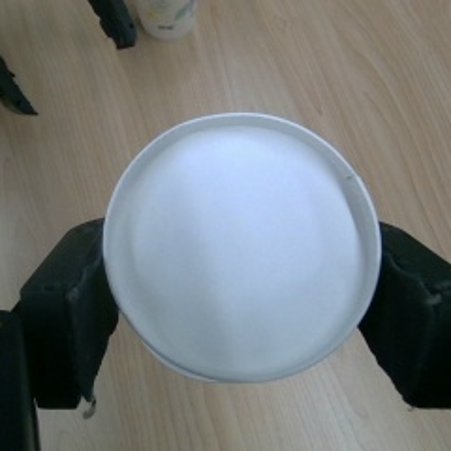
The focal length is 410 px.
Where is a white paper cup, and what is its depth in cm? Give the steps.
Location: (241, 248)
Edges: (104, 247), (380, 247)
Size in pixels = 380 - 104 = 276 px
Physical size ≈ 5.5 cm
Depth = focal length * physical size / size in pixels = 410 * 5.5 / 276 = 8.2 cm
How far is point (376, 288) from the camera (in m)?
0.085
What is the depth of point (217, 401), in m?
0.312
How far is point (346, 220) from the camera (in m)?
0.084
